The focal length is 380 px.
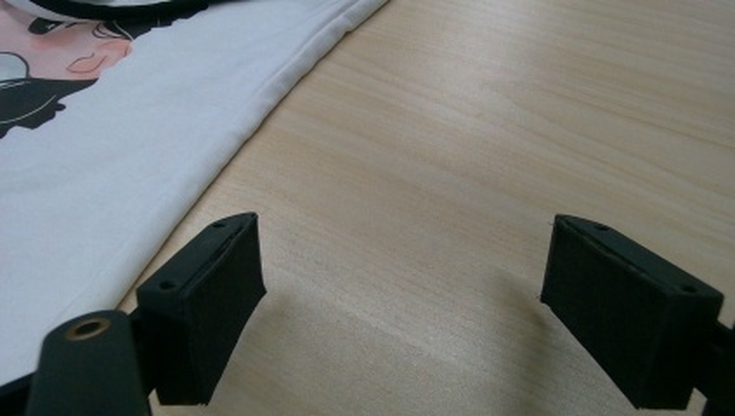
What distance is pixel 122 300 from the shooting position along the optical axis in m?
0.11

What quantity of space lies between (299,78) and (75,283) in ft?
0.35

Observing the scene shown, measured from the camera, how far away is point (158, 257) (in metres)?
0.12

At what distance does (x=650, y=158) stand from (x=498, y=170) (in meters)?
0.06

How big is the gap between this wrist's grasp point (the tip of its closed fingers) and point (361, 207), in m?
0.02

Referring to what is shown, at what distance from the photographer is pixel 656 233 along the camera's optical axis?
0.12 meters

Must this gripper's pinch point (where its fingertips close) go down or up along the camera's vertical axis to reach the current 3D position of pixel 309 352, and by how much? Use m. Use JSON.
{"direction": "down", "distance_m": 0.033}

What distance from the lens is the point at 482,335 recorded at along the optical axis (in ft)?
0.35

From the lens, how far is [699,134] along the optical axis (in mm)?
147

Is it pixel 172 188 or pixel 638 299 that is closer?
pixel 638 299

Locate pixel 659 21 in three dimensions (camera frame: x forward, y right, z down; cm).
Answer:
(18.7, 14.6, -9.3)

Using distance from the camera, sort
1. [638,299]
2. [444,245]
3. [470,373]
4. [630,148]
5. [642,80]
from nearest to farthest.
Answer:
[638,299]
[470,373]
[444,245]
[630,148]
[642,80]

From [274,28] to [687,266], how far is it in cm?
18.3

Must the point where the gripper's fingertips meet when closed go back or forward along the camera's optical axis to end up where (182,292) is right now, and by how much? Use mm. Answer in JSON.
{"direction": "back", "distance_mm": 55}

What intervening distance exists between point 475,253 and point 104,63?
170 mm

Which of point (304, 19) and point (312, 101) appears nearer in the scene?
point (312, 101)

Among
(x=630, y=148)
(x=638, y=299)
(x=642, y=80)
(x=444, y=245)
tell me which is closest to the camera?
(x=638, y=299)

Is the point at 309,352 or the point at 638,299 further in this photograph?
the point at 309,352

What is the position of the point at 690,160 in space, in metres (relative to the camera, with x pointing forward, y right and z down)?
(0.140, 0.122, -0.018)

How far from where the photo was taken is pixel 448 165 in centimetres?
13.7

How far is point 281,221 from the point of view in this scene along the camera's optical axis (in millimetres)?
123

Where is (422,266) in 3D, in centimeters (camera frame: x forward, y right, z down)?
(11.6, 1.7, 1.8)

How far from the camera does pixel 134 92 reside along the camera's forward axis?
5.92 inches

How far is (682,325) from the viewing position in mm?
60

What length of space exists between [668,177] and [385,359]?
12.2 cm

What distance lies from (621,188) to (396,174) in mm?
80

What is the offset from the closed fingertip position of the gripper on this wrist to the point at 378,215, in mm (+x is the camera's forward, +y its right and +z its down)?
(13, -5, -4)
